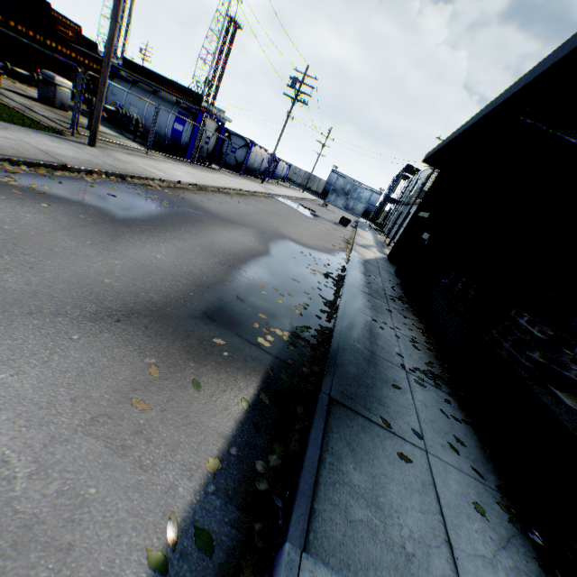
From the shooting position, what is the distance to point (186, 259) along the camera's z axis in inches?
233

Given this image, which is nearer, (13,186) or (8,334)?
(8,334)

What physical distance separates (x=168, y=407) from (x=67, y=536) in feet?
3.66

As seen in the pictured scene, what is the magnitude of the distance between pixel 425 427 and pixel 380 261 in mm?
13405

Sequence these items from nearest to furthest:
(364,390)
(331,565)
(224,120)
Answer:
(331,565)
(364,390)
(224,120)

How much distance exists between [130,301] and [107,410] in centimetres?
179

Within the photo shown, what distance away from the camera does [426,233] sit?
12797 millimetres

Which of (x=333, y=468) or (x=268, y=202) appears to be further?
(x=268, y=202)

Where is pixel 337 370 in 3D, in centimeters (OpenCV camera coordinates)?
(74, 122, 432)

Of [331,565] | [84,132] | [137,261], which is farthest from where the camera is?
[84,132]

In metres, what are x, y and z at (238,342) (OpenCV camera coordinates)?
(-0.73, 0.78, 4.21)

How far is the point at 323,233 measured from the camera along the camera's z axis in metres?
17.7

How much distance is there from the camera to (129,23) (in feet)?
255

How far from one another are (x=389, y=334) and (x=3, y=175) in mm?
8550

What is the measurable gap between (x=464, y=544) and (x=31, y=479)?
3567mm

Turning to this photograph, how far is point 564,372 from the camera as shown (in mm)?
4574

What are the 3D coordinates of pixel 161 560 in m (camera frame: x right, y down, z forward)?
(-0.80, 1.72, 1.83)

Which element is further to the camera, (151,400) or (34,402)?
(151,400)

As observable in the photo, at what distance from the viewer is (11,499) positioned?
5.85 feet

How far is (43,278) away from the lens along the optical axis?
11.9ft

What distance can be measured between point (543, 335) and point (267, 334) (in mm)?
4461

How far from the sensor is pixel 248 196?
57.0ft

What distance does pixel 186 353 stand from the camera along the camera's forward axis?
3.54 m
